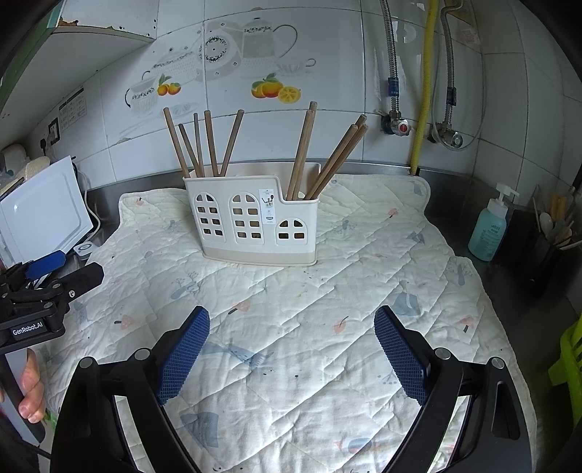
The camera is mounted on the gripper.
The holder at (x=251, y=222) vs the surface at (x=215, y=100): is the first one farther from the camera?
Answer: no
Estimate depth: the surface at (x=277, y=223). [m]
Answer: 0.31 m
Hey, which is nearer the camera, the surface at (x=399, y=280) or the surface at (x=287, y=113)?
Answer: the surface at (x=399, y=280)
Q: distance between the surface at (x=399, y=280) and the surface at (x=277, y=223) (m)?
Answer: 0.20 m
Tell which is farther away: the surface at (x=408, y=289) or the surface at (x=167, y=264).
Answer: the surface at (x=167, y=264)
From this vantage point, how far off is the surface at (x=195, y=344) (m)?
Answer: 0.08 m
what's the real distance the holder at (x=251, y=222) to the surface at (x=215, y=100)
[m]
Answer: 0.30 m
